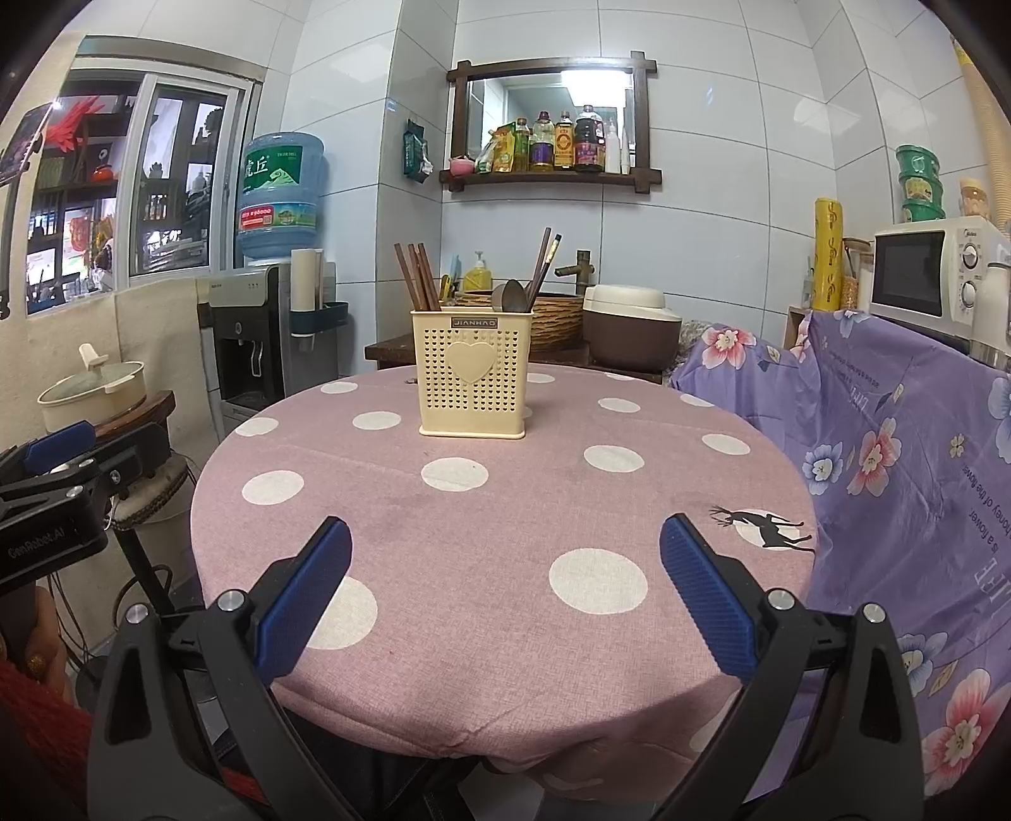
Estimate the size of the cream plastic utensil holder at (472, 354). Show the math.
True span ~ 15.9 cm
Edges: (467, 436), (472, 307)
Span in pixels = sqrt((472 - 467)**2 + (436 - 307)**2) = 129 px
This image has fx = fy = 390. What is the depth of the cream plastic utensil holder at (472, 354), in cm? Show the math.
Distance = focal length * true span / span in pixels = 390 * 15.9 / 129 = 48.1 cm
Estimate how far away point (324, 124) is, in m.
0.93
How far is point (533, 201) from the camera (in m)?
1.22
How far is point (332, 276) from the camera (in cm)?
107.9
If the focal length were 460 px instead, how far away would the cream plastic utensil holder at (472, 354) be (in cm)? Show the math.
Distance = focal length * true span / span in pixels = 460 * 15.9 / 129 = 56.7 cm
